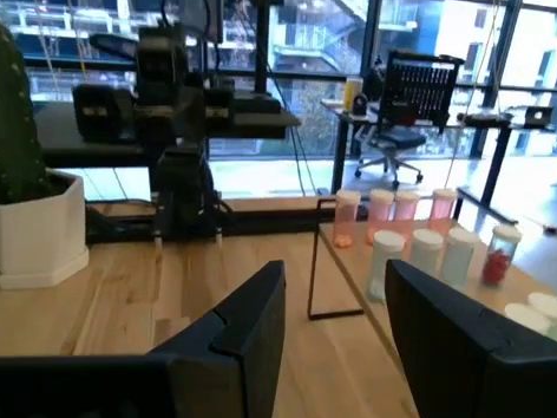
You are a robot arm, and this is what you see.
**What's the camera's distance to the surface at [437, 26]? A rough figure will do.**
377 centimetres

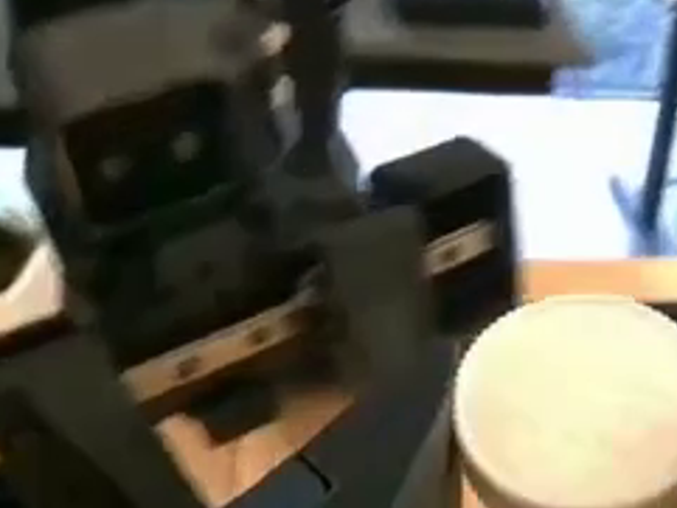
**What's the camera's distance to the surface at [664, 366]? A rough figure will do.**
9 centimetres

